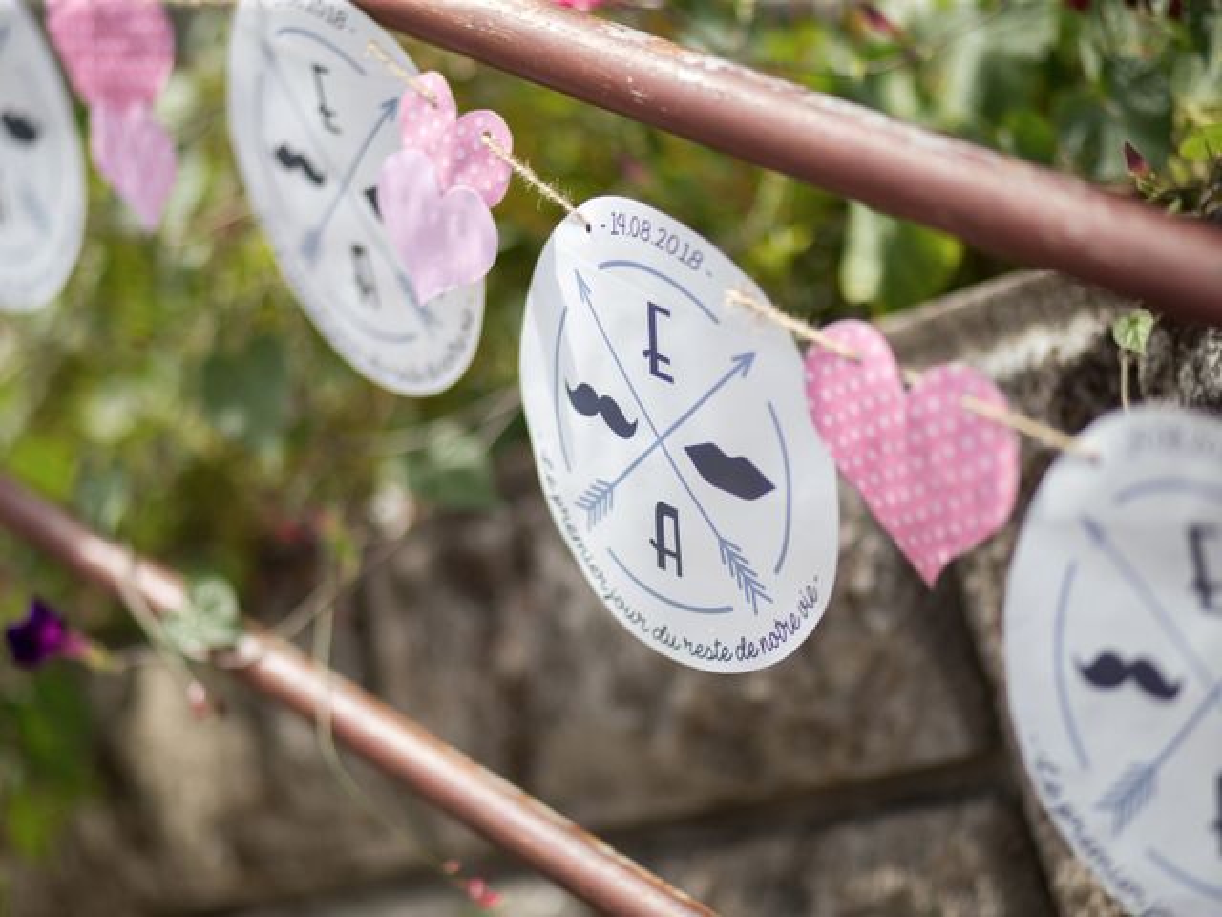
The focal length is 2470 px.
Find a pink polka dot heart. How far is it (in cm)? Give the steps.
Location: (913, 446)
Endpoints: (825, 329), (986, 537)
Span in the image = √((986 − 825)² + (537 − 329)²) = 263 px
Physical span ≈ 5.0 cm
Distance = focal length × physical span ÷ span in the image = 2470 × 5.0 ÷ 263 = 47.0 cm
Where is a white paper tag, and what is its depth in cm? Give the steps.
Location: (674, 442)
Endpoints: (587, 205), (762, 667)
Span in the image = √((762 − 587)² + (667 − 205)²) = 494 px
Physical span ≈ 10.2 cm
Distance = focal length × physical span ÷ span in the image = 2470 × 10.2 ÷ 494 = 51.0 cm
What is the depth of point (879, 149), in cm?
45.2
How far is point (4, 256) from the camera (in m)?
0.72
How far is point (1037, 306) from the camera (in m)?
0.61
